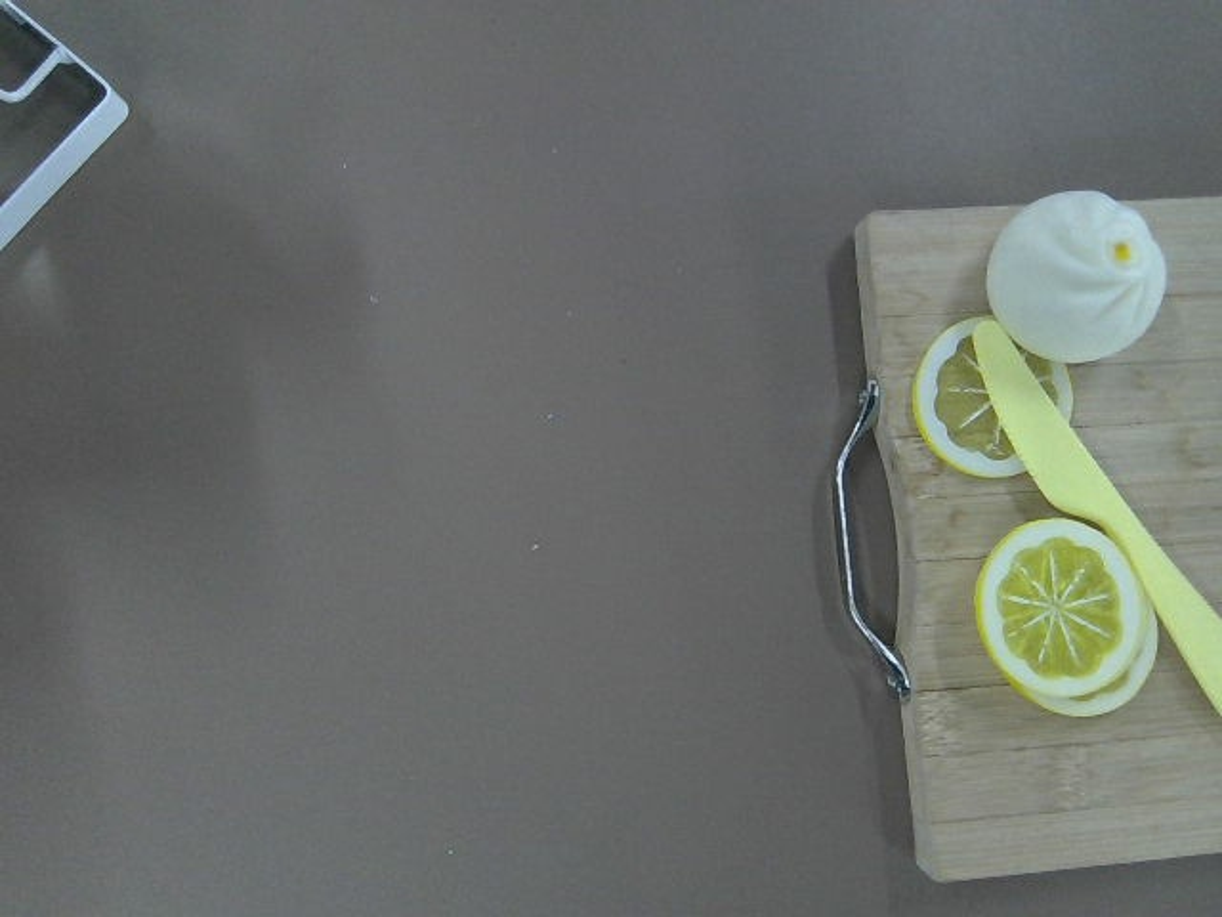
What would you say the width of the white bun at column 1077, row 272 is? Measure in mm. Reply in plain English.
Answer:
The breadth of the white bun at column 1077, row 272 is about 58 mm.
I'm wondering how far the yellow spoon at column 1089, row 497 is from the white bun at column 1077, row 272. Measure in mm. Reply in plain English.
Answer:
Straight-line distance, the white bun at column 1077, row 272 to the yellow spoon at column 1089, row 497: 78 mm.
